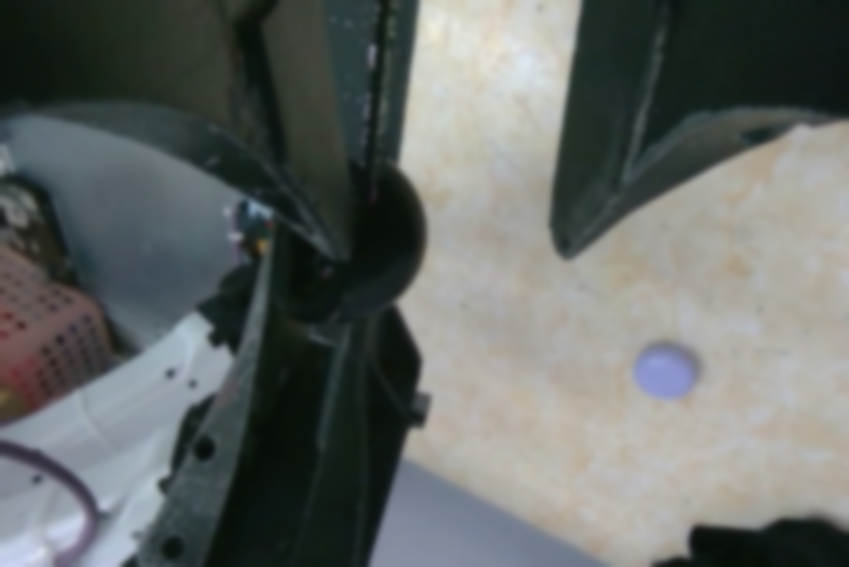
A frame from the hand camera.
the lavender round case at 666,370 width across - 5.0 cm
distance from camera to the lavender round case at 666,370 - 46.5 cm
